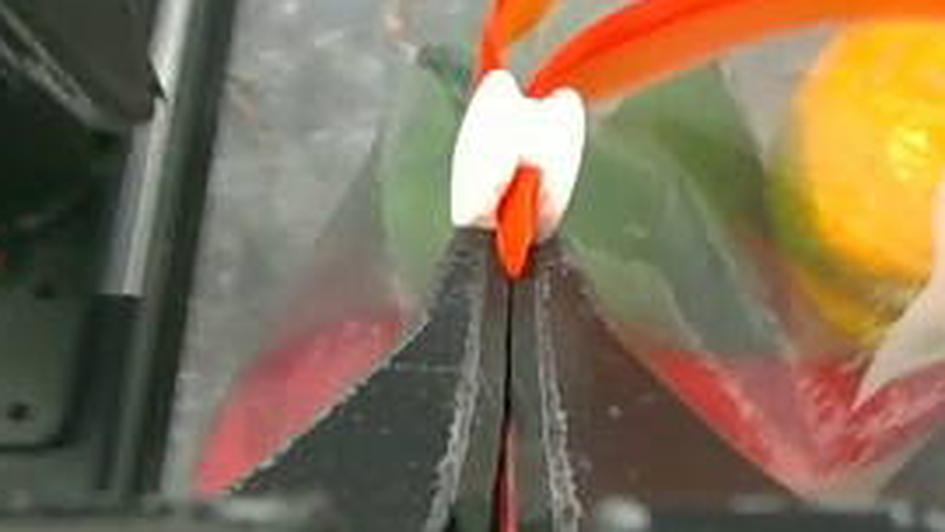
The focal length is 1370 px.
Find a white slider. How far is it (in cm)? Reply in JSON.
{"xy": [519, 145], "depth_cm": 13.1}
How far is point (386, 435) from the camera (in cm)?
8.9
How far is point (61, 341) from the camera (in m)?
0.42
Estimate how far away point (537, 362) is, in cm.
10.4
